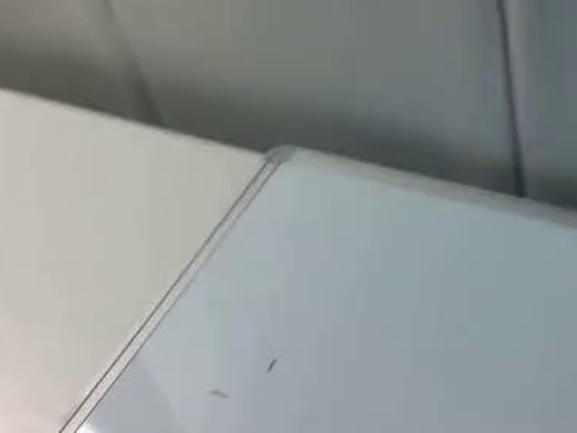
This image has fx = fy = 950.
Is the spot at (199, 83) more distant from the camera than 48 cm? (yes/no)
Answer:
Yes
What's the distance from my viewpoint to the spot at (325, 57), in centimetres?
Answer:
Roughly 77.4 cm
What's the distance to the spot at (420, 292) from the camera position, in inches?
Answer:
Roughly 26.8 in
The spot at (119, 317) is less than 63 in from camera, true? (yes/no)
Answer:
Yes
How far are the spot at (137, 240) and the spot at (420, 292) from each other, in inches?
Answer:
Roughly 10.1 in
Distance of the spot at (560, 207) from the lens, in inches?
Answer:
Roughly 27.8 in
